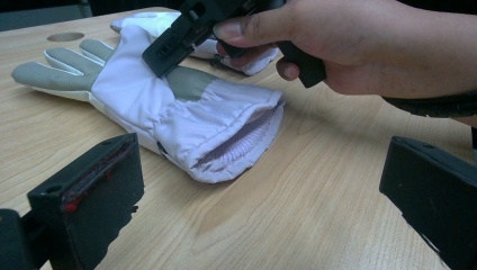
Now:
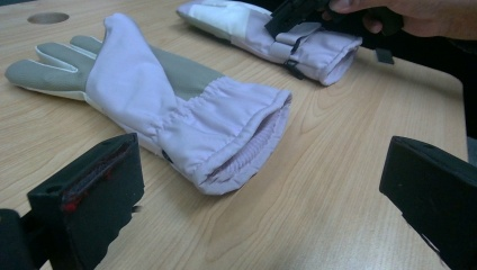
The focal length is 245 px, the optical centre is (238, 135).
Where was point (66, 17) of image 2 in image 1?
[82, 36]
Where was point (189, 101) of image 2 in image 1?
[187, 103]
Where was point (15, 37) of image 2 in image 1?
[34, 52]
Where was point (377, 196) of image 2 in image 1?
[374, 195]
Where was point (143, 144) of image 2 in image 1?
[142, 142]
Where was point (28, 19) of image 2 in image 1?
[48, 38]
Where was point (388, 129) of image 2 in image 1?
[388, 132]
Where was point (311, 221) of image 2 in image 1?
[303, 216]
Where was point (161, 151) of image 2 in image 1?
[156, 142]
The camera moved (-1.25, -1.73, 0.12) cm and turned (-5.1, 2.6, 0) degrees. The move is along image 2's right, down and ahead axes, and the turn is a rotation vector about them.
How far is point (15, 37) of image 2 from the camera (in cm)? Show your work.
Match in image 1: (34, 52)
Lens distortion: small
With the camera's turn undone = (34, 52) rotated by (5.1, -2.6, 0) degrees = (6, 23)
Disparity in y = 23 - 37 = -14 px
Pixels from centre = 23 - 135 = -112 px
Depth = (focal length * move down - pixels from centre * move ahead) / disparity = (245 * (-1.73) - (-112) * 0.12) / (-14) = (-423.85 - (-13.44)) / (-14) = -410.41 / (-14) = 29.3 cm
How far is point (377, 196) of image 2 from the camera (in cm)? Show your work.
Match in image 1: (374, 195)
Lens distortion: small
With the camera's turn undone = (374, 195) rotated by (5.1, -2.6, 0) degrees = (358, 171)
Disparity in y = 171 - 196 = -25 px
Pixels from centre = 171 - 135 = 36 px
Depth = (focal length * move down - pixels from centre * move ahead) / disparity = (245 * (-1.73) - 36 * 0.12) / (-25) = (-423.85 - 4.32) / (-25) = -428.17 / (-25) = 17.1 cm
